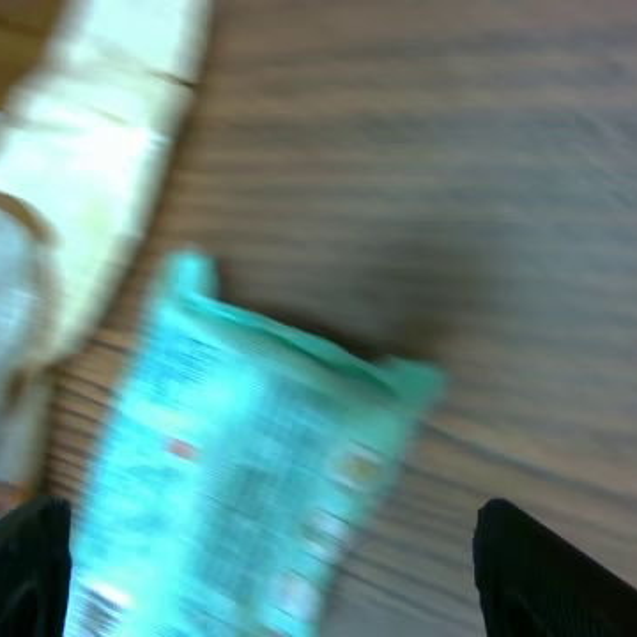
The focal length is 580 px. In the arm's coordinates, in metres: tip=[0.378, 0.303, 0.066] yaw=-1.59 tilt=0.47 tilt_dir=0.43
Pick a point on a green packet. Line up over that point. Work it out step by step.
Green packet: at (262, 425)
Going straight down, the gripper lands at: (327, 459)
Error right in the picture ≈ -0.016 m
Error up in the picture ≈ 0.008 m
Picture right, in the arm's axes = (cos(yaw), sin(yaw)) = (cos(-1.59), sin(-1.59)) = (-0.019, -1.000)
Picture up, in the arm's axes = (-sin(yaw), cos(yaw)) = (1.000, -0.019)
Move = error right · picture right + error up · picture up = -0.016 · (-0.019, -1.000) + 0.008 · (1.000, -0.019) = (0.008, 0.016) m
New position = tip + move = (0.378, 0.303) + (0.008, 0.016) = (0.386, 0.319) m
Length of the move = √(0.008² + 0.016²) = 0.018 m
Lined up already (within 0.02 m)? 0.018 < 0.02, so yes
